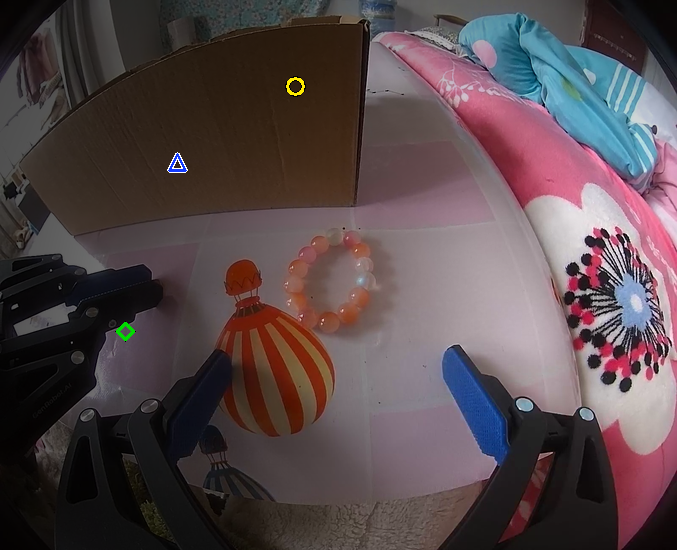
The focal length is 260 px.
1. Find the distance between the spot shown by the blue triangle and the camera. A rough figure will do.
12 cm.
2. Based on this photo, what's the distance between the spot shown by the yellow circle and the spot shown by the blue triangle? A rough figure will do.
8 cm.
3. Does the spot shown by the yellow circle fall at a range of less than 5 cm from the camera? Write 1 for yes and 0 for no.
0
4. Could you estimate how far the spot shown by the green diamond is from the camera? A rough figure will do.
12 cm.
